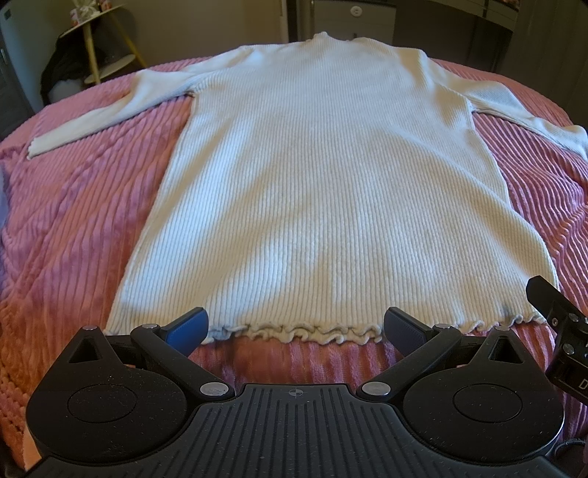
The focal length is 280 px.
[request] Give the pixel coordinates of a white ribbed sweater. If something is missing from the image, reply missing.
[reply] (331,184)
